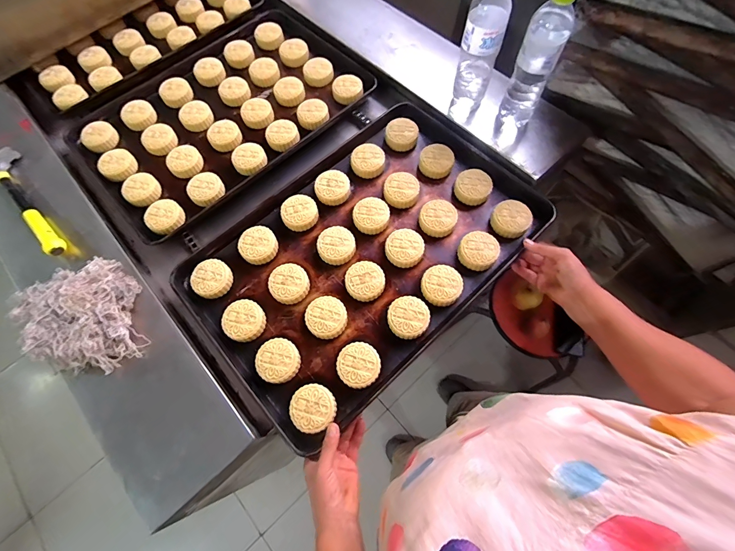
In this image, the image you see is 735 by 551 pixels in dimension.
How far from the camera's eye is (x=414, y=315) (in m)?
0.560

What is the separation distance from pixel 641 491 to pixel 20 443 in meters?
1.964

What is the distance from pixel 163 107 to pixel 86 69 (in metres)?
0.256

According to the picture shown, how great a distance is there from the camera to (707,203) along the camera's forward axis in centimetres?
73.3

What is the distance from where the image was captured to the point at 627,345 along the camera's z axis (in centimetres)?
45.7

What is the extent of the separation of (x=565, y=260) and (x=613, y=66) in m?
0.445

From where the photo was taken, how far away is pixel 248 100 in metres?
0.767

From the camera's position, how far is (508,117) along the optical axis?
696 millimetres

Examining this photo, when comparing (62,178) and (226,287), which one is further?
(62,178)

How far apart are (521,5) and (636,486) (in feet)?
4.718

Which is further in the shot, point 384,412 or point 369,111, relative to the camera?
point 384,412

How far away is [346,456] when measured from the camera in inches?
20.60

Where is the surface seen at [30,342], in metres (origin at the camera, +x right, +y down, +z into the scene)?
(-0.503, 0.100, 0.510)

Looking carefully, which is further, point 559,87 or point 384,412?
point 384,412

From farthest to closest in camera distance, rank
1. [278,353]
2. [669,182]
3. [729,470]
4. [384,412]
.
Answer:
[384,412] → [669,182] → [278,353] → [729,470]

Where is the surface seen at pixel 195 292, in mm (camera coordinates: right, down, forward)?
(-298, 29, 596)

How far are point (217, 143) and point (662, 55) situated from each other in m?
0.880

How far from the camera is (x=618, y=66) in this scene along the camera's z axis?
67.6cm

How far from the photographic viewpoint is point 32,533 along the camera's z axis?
3.980 ft

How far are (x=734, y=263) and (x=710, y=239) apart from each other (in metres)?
0.068

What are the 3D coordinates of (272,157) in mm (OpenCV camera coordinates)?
(-206, -255, 740)

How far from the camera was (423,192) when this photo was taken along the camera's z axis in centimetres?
69.2

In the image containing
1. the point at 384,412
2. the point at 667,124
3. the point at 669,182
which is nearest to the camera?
the point at 667,124
